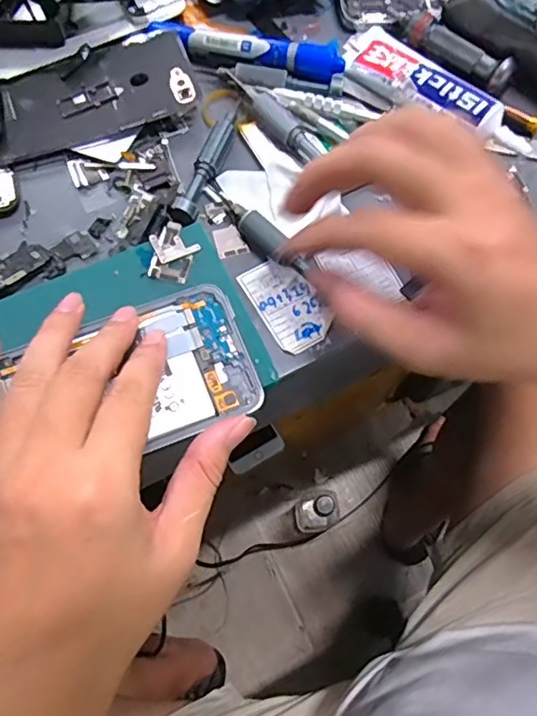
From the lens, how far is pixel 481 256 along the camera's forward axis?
223 mm

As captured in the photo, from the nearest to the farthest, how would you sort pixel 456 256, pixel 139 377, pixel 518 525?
1. pixel 456 256
2. pixel 139 377
3. pixel 518 525

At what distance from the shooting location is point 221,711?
0.51 metres

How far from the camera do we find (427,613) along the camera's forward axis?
529 millimetres

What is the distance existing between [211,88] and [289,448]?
2.354 ft

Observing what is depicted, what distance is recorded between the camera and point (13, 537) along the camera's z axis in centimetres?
20.5

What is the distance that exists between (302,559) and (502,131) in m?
0.78

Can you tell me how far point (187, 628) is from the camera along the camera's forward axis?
0.91 meters

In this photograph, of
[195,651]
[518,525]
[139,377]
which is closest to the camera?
[139,377]

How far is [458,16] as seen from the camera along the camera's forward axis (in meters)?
0.38

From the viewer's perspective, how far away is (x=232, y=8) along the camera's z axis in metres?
0.40

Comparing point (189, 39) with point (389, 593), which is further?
point (389, 593)

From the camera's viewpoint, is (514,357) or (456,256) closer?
(456,256)

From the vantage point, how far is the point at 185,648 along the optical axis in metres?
0.82

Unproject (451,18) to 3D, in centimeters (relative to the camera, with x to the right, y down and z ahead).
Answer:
(12.6, -23.4, 38.3)

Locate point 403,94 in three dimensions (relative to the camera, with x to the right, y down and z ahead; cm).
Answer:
(8.8, -17.2, 36.2)

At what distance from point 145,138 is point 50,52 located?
0.297 feet

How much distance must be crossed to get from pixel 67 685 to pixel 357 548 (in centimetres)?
80.4

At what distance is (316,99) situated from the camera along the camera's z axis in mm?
363

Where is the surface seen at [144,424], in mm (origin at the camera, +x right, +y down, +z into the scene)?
(-53, 28, 238)

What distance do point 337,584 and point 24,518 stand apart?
2.732 ft

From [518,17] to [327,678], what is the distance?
0.92m

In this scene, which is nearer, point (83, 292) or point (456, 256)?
point (456, 256)
